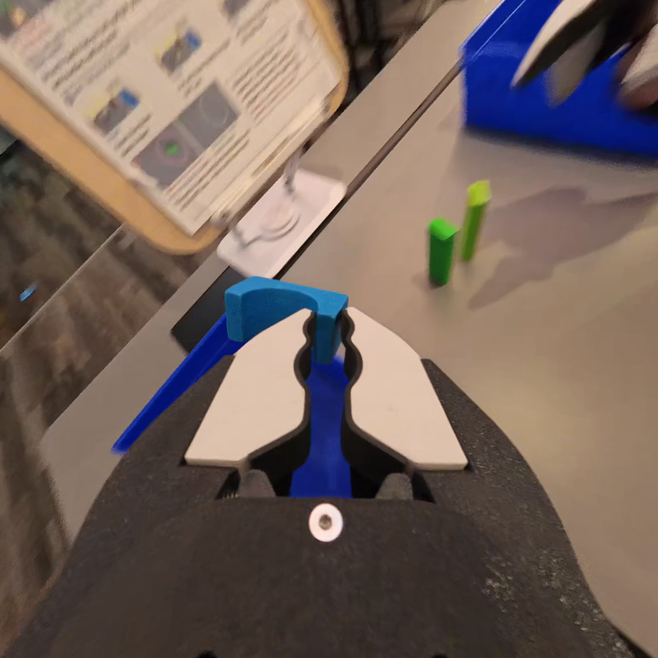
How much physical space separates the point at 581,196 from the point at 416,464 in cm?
45.6

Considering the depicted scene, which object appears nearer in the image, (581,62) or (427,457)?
(427,457)

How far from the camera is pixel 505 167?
400 mm

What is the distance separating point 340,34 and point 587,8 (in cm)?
315.5

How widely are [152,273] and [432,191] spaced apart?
1.957 m

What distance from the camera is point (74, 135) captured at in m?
0.254

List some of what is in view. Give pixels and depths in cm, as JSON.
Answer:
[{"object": "instruction board", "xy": [171, 89], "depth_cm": 27.9}, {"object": "blue arch block", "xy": [277, 306], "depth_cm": 15.7}]

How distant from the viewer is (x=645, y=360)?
0.858 ft

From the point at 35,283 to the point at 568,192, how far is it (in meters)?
3.472

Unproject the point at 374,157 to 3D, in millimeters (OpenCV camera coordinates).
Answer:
(82, -312, 501)

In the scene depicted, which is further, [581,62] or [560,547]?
[581,62]

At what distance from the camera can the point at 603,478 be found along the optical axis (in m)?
0.238

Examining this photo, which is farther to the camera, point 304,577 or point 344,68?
point 344,68

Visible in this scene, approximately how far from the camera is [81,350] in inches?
68.99

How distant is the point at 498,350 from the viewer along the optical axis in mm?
306

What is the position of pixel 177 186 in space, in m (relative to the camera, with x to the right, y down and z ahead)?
(-0.169, -0.158, 0.307)

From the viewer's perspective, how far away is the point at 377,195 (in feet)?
1.504

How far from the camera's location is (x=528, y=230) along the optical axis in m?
0.351
